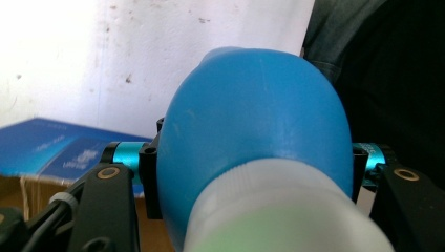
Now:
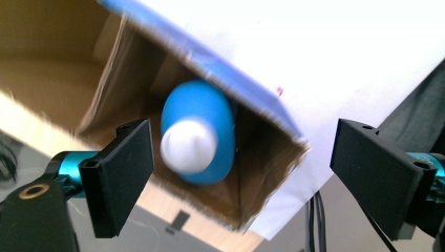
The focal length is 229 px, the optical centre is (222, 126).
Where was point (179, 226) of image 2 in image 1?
out of view
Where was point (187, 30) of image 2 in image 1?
[99, 126]
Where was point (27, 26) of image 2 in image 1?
out of view
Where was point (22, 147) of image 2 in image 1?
out of view
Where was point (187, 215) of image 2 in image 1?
out of view
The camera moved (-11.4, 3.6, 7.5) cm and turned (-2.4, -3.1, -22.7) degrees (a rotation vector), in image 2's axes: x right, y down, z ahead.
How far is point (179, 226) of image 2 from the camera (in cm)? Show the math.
Match in image 1: out of view, so can't triangulate
Depth by eye ≈ 41.2 cm
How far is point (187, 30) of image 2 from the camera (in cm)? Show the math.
Match in image 1: (99, 126)
Lens distortion: small
With the camera's turn undone = (99, 126) rotated by (2.4, 3.1, 22.7) degrees = (125, 73)
Disparity in x = 125 - 187 = -62 px
Pixels from centre = 125 - 222 = -97 px
Depth = (focal length × move right - pixels from centre × move ahead) / disparity = (229 × (-11.4) - (-97) × 7.5) / (-62) = (-2610.6 - (-727.5)) / (-62) = -1883.1 / (-62) = 30.4 cm
